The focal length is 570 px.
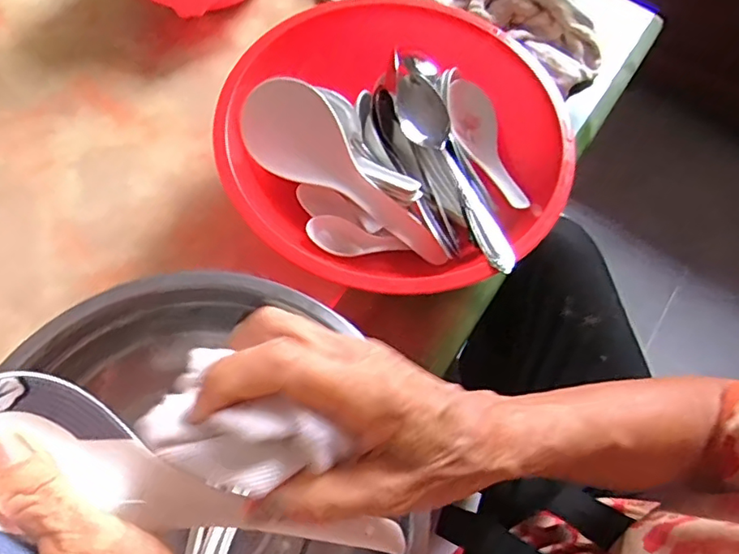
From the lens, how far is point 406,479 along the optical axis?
21.7cm

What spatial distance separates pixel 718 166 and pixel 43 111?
1.156m

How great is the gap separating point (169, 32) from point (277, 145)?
0.201 m

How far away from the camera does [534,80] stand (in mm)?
436

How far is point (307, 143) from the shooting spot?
16.29 inches

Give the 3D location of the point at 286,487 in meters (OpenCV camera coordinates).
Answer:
(-0.030, 0.076, 0.204)

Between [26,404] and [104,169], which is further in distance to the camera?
[104,169]

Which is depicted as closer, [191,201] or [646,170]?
[191,201]

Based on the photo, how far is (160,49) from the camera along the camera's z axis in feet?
1.687

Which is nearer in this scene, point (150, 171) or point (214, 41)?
point (150, 171)

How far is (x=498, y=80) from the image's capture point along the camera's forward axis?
0.455m

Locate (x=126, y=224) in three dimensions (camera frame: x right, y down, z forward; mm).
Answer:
(-191, -41, 446)

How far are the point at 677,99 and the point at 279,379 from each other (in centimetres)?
111.1

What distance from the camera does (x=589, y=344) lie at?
497mm

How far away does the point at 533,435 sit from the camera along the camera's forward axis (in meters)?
0.253

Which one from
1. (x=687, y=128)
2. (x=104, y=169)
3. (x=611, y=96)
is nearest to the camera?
(x=104, y=169)

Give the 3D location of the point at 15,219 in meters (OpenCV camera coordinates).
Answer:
(-0.276, -0.045, 0.439)

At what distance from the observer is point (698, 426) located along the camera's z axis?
31.2 cm

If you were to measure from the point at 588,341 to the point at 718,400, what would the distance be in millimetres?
175

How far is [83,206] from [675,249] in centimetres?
125.6

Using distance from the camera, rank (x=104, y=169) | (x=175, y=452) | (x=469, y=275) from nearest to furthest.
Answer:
(x=175, y=452), (x=469, y=275), (x=104, y=169)

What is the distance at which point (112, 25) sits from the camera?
1.705ft

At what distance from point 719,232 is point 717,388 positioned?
107.9 cm
